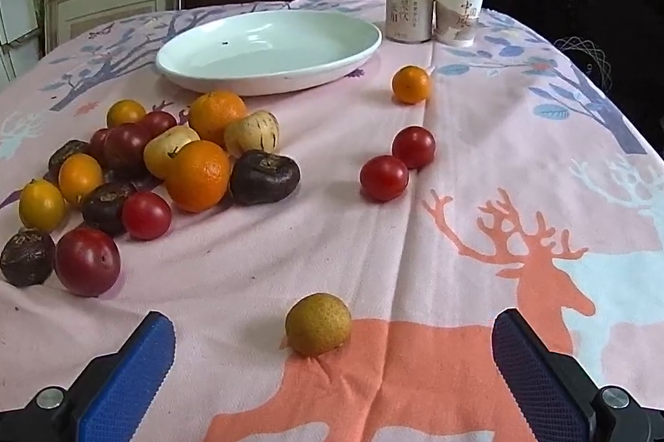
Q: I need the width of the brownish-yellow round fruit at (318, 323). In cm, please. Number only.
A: 3.0
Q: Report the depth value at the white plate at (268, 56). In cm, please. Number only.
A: 45.8
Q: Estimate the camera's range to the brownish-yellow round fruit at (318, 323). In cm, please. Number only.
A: 16.3
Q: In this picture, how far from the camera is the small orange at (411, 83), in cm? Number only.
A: 34.7
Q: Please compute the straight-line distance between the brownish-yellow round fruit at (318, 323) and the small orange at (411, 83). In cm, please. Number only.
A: 25.5
